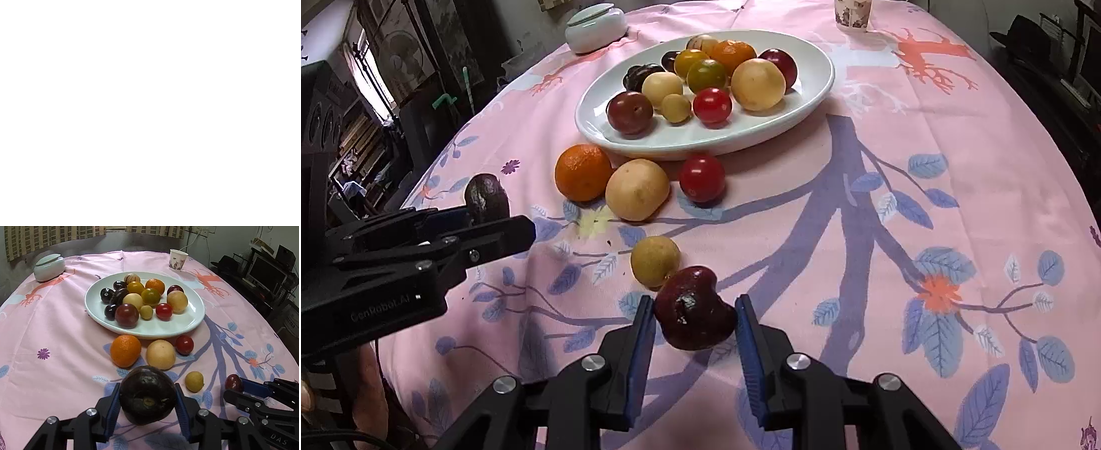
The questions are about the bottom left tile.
Query: Teleop here, how wide is the red tomato at (185,345) so I can set the jaws? (Unit: millimetres) Roughly is fine. Return JSON.
Result: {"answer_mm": 31}
Query: Estimate how far the pink floral cloth at (46,343) lies from the large dark purple-black fruit at (147,394) in the physical scene. (Unit: millimetres) Roughly is fine. Return JSON.
Result: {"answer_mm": 217}
